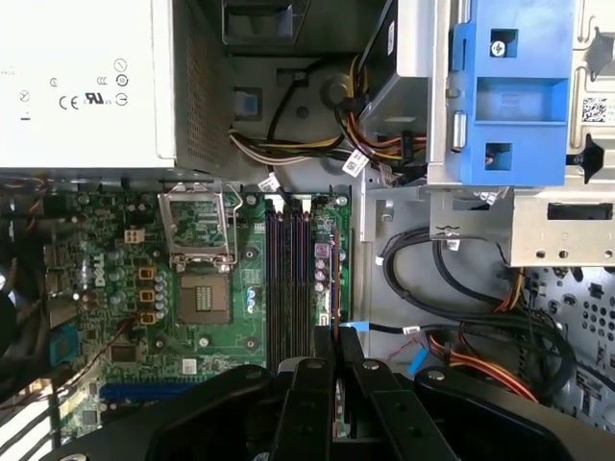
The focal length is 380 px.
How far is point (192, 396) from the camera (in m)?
0.10
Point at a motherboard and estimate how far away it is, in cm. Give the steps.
Pixel: (163, 322)
Endpoints: (78, 314), (351, 291)
Size in the image = sqrt((351 - 78)^2 + (314 - 291)^2) = 274 px
Actual size ≈ 22.5 cm
Distance = focal length * actual size / size in the image = 380 * 22.5 / 274 = 31.2 cm
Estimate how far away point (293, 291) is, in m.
0.30
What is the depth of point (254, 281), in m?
0.31
